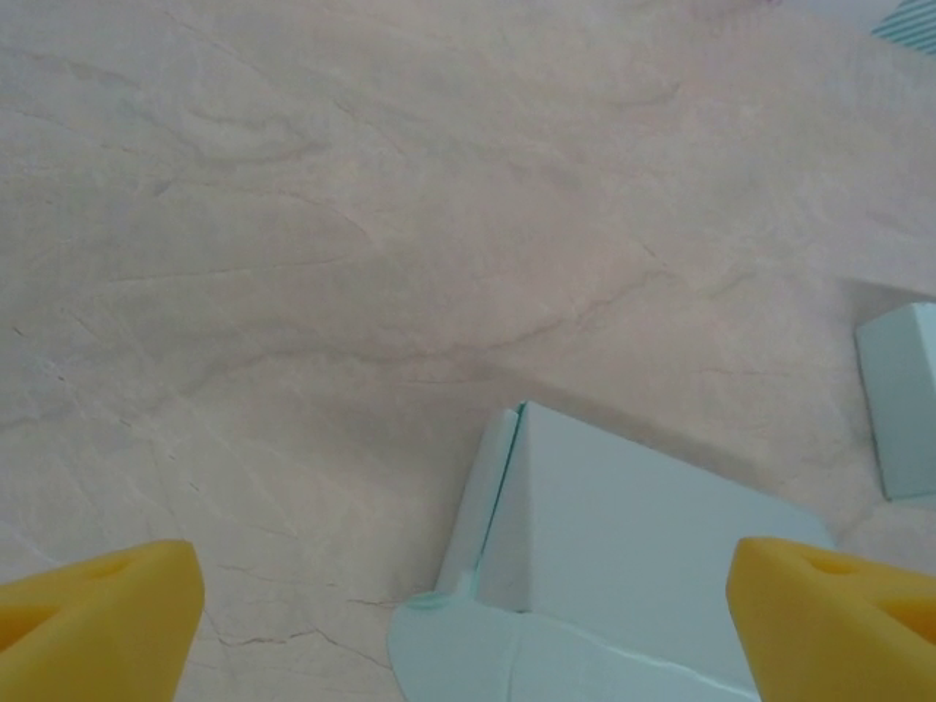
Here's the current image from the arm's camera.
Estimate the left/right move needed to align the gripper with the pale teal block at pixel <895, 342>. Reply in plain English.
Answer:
Relative to the jaws, the side-to-side position of the pale teal block at pixel <895, 342> is 24.2 cm to the right.
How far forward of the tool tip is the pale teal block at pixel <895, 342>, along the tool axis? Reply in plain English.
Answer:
Depth-wise, along the approach, the pale teal block at pixel <895, 342> lies in front of the fingers by 21.8 cm.
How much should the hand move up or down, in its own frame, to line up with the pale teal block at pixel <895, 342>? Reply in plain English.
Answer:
The up/down offset of the pale teal block at pixel <895, 342> from the tool axis, in the tool frame, is 6.1 cm down.
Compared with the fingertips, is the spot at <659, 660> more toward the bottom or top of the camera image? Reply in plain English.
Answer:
The spot at <659, 660> is closer to the bottom edge than the fingertips.
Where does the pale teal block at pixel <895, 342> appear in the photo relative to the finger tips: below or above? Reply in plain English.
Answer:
In the photo, the pale teal block at pixel <895, 342> is above the finger tips.
